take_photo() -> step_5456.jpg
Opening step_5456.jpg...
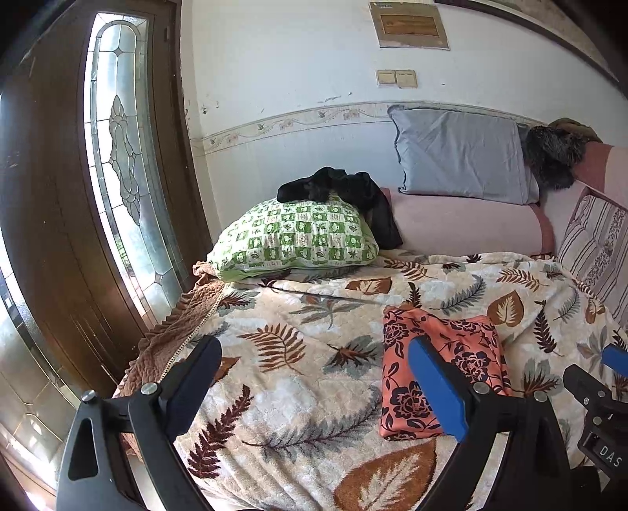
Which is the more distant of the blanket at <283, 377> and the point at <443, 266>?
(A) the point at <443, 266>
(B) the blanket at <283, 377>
(A) the point at <443, 266>
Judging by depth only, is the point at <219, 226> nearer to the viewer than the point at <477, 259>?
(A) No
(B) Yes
(A) No
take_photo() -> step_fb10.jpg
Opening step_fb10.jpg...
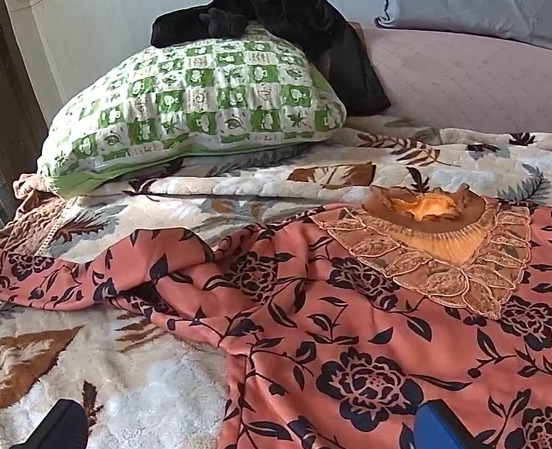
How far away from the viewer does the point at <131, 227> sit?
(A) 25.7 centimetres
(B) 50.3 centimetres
(B) 50.3 centimetres
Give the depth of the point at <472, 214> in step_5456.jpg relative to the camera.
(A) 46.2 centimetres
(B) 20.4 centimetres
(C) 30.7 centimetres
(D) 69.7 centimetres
(D) 69.7 centimetres
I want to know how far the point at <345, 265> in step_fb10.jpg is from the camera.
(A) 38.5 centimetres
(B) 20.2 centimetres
(A) 38.5 centimetres
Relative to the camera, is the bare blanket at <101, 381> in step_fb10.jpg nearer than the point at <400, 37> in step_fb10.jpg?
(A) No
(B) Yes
(B) Yes
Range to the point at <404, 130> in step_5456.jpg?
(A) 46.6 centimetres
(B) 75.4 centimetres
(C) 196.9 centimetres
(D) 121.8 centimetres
(B) 75.4 centimetres
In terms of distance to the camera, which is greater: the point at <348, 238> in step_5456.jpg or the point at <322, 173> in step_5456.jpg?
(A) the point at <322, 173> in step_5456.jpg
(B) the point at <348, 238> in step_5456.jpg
(A) the point at <322, 173> in step_5456.jpg
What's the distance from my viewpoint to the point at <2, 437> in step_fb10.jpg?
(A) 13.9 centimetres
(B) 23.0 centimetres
(B) 23.0 centimetres
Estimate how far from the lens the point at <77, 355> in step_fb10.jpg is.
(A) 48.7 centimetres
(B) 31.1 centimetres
(B) 31.1 centimetres
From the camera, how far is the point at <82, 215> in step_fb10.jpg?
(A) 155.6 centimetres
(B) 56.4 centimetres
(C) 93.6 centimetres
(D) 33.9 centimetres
(B) 56.4 centimetres
